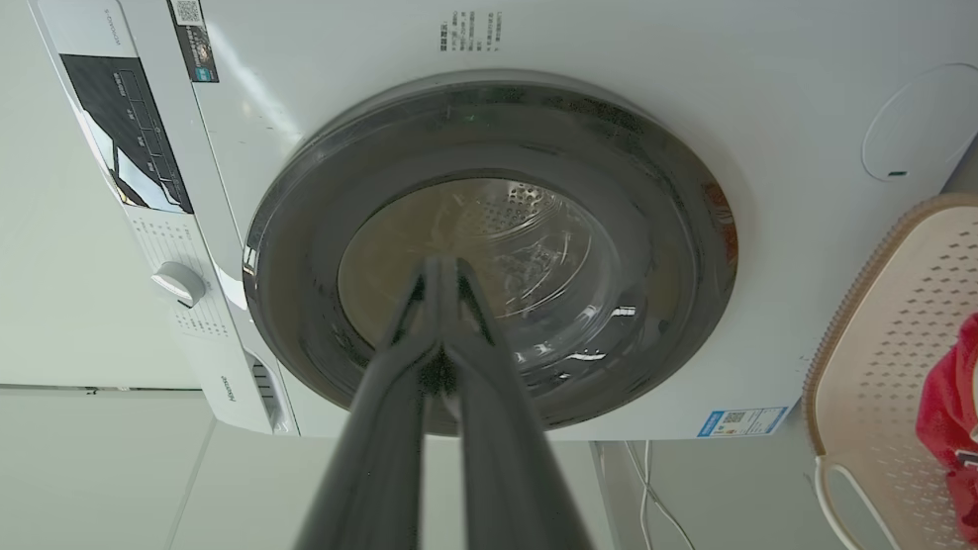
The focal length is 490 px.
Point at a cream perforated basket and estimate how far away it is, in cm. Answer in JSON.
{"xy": [973, 255], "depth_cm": 38.7}
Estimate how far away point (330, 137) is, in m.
0.38
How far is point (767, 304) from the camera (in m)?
0.55
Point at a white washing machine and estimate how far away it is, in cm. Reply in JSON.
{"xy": [642, 114], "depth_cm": 37.3}
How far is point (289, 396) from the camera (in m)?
0.66
